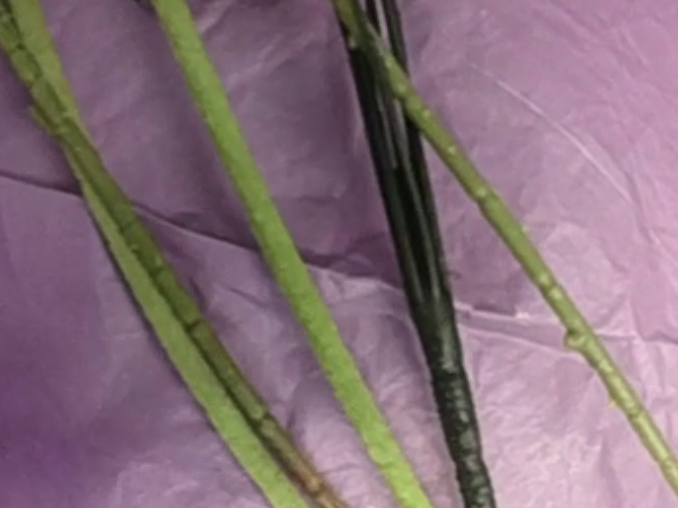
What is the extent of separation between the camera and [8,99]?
6.09 inches

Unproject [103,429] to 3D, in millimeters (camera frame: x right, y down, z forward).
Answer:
(-56, 42, 149)

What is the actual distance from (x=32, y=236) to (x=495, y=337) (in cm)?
11.7

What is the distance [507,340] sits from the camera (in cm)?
16.3

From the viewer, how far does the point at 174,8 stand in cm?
14.2

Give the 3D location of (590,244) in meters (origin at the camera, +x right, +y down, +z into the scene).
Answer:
(0.066, -0.002, 0.166)

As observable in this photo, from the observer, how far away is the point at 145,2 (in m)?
0.161

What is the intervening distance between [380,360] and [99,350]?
0.068 metres

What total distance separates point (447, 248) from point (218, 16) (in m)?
0.084

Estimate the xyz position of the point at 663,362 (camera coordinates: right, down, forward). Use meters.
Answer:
(0.089, 0.031, 0.167)

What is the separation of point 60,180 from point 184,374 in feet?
0.183

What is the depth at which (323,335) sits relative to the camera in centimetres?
14.9

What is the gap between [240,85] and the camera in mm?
163

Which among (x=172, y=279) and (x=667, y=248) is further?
(x=667, y=248)

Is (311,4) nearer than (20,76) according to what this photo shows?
No

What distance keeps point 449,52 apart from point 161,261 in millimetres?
90

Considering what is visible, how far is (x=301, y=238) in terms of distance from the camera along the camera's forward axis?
16.2 cm

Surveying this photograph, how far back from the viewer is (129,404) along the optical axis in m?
0.150

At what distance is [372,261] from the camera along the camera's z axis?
0.162m

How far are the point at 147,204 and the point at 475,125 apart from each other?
85 millimetres

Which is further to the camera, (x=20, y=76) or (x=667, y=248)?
(x=667, y=248)
